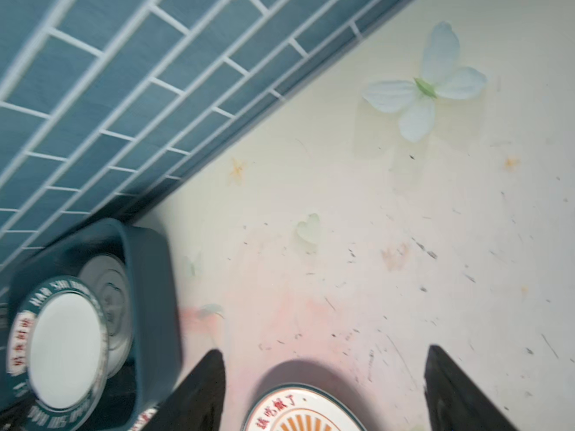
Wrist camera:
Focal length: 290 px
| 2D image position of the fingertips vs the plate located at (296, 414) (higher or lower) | higher |
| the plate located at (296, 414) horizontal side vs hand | left |
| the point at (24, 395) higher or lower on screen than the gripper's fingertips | lower |
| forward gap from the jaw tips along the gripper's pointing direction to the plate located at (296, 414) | 5.1 in |
